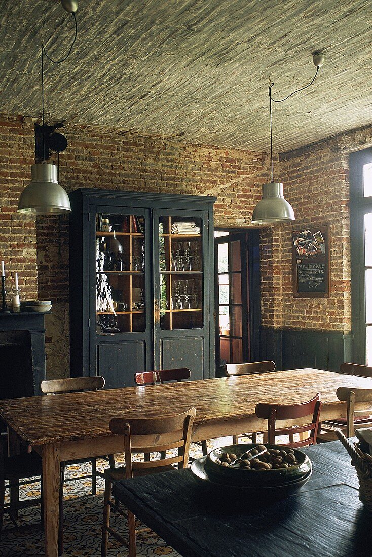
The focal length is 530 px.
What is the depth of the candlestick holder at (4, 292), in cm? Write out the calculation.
Edges: (1, 276), (5, 312)
True size ≈ 33.9 cm
Size in pixels = √((5 - 1)² + (312 - 276)²) = 36 px
Distance = focal length × true size / size in pixels = 530 × 33.9 / 36 = 499.1 cm
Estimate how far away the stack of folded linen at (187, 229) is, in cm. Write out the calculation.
Edges: (171, 228), (200, 229)
True size ≈ 32.6 cm
Size in pixels = √((200 - 171)² + (229 - 228)²) = 29 px
Distance = focal length × true size / size in pixels = 530 × 32.6 / 29 = 595.8 cm
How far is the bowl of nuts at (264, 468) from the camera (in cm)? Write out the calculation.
Edges: (204, 465), (312, 465)
True size ≈ 34.3 cm
Size in pixels = 312 - 204 = 108 px
Distance = focal length × true size / size in pixels = 530 × 34.3 / 108 = 168.3 cm
